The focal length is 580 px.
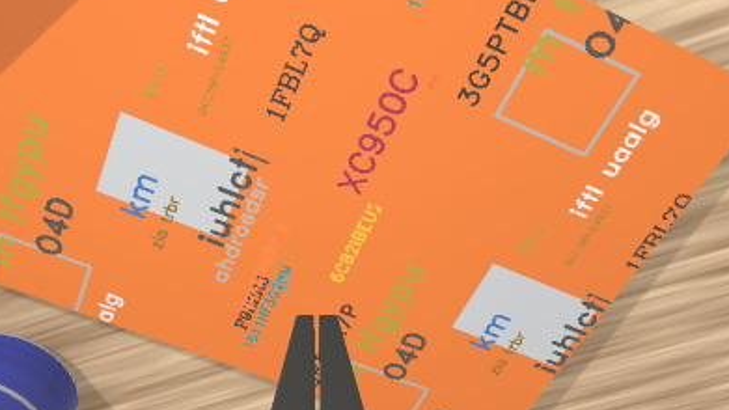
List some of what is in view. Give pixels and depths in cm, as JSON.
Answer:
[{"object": "book", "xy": [286, 123], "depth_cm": 16.5}]

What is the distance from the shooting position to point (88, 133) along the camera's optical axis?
0.532 ft

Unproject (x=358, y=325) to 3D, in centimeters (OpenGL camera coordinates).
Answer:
(-0.2, -4.0, -19.6)

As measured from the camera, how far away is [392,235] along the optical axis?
182mm

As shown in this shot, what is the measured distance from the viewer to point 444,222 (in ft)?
0.60

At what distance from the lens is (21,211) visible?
17.1 cm

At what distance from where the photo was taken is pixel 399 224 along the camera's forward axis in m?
0.18

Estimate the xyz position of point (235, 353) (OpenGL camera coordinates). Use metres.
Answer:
(-0.045, -0.051, -0.199)

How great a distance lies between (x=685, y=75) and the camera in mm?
166

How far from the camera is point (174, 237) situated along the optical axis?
17.8cm

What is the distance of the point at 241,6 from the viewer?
150mm

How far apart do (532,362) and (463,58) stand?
0.11 metres
